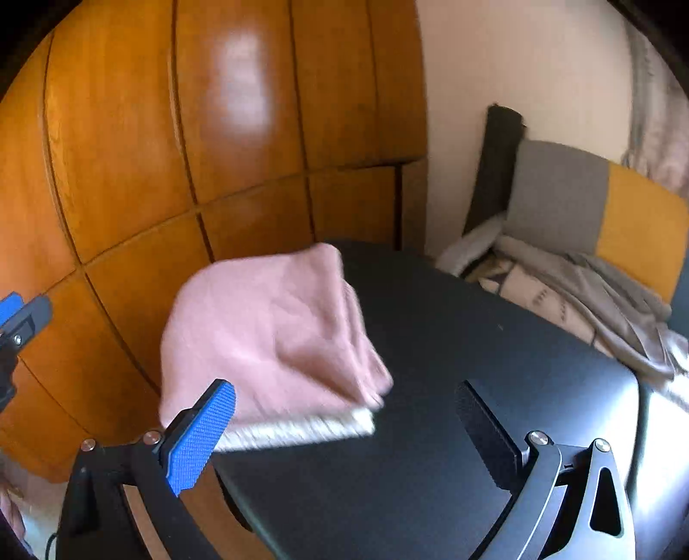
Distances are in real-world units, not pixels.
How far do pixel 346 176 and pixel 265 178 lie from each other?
30.5cm

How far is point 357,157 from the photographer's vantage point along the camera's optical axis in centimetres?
86.1

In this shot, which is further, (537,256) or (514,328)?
(537,256)

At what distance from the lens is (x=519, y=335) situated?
412 millimetres

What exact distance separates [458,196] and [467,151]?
226mm

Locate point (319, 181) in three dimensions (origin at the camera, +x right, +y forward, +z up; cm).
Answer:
(-7.0, 80.3, 37.9)

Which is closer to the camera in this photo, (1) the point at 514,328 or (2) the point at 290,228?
(1) the point at 514,328

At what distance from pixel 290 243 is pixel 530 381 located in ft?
2.435

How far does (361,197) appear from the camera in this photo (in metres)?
0.939

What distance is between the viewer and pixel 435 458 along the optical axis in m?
0.273

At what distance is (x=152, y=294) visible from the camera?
580 millimetres

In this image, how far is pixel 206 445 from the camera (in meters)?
0.077

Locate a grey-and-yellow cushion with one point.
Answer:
[594,203]

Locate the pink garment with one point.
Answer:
(267,328)

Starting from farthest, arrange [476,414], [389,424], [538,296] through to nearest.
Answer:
[538,296], [389,424], [476,414]

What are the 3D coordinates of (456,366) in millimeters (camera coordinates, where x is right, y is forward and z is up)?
(184, 384, -109)

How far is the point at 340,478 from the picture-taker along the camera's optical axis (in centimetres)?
26.6

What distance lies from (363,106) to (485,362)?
2.973 ft

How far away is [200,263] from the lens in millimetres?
651

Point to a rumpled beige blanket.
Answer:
(581,293)
